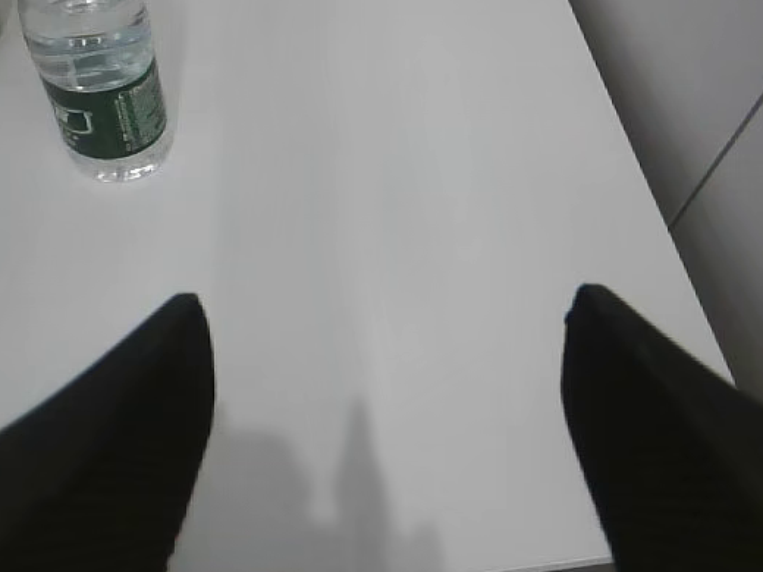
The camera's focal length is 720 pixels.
how far away is the cestbon from the camera in this shot
Use meters.
=> Around 0.346 metres.
Camera view: the cestbon left or right of the gripper?
=> Left.
